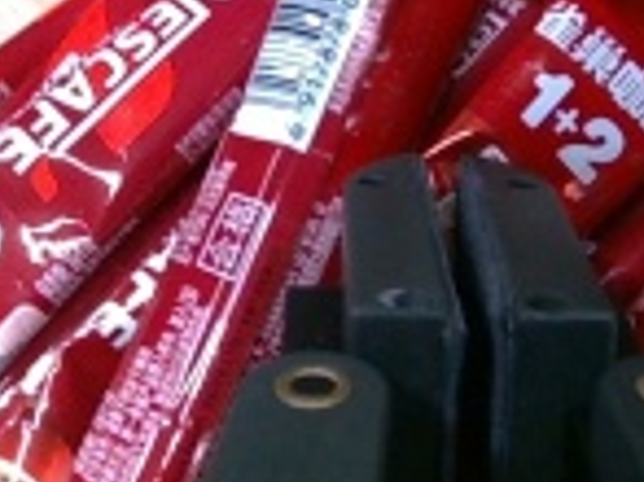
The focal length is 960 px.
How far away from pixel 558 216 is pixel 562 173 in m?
0.011

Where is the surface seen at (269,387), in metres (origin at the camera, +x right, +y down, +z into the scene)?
(-0.004, 0.010, 0.069)

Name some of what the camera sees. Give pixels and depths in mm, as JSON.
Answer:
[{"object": "red coffee sachets", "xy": [133, 203], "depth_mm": 126}]

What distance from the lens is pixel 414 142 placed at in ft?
0.331

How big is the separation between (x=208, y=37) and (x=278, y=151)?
27mm

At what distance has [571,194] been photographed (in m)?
0.095

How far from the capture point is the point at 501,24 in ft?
0.391

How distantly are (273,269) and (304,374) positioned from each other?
0.128ft

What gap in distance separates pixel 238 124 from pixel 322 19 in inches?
0.63

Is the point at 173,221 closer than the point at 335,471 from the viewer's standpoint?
No

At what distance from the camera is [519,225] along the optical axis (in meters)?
0.084

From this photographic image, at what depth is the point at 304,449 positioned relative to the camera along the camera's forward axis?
6.3 cm

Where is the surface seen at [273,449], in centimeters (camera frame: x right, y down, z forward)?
(-0.3, 1.3, 6.3)

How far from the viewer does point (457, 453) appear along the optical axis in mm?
77

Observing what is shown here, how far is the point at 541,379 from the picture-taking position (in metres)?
0.073

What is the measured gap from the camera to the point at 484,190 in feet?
0.295
